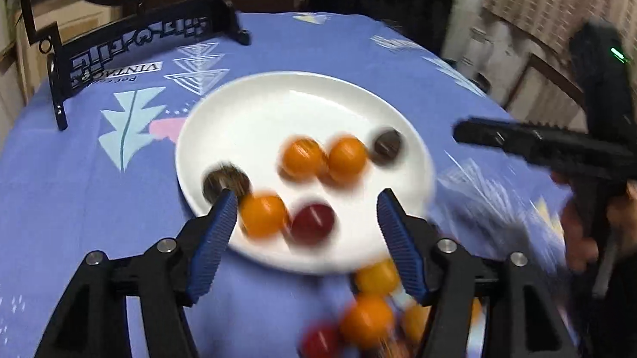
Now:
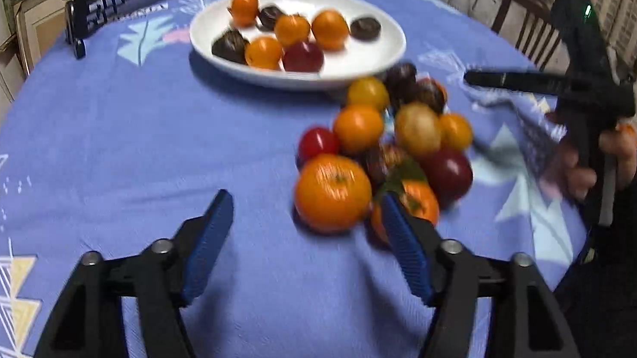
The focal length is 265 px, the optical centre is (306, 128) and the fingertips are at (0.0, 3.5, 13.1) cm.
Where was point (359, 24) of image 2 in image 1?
[379, 146]
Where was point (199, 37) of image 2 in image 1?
[187, 161]
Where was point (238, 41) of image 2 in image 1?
[234, 186]
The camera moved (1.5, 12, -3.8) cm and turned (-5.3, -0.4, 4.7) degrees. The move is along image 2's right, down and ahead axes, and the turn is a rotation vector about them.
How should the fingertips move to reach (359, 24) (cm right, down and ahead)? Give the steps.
Same point in image 1: (379, 146)
Lens distortion: too large to triangulate
Estimated depth ~ 31.6 cm
Right of the camera ~ 6.7 cm
Down from the camera ~ -13.3 cm
Offset = (right, down, depth) - fingertips = (6.7, -13.3, 31.6) - (0.0, 3.5, 13.1) = (6.7, -16.8, 18.5) cm
If I closed now, would that point be between the fingertips? no
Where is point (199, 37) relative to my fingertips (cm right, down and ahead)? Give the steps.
Same point in image 1: (187, 161)
Lens distortion: too large to triangulate
Estimated depth ~ 26.8 cm
Right of the camera ~ -12.1 cm
Down from the camera ~ -10.2 cm
Offset = (right, down, depth) - fingertips = (-12.1, -10.2, 26.8) - (0.0, 3.5, 13.1) = (-12.1, -13.7, 13.7) cm
If I closed now, would that point be between the fingertips? no
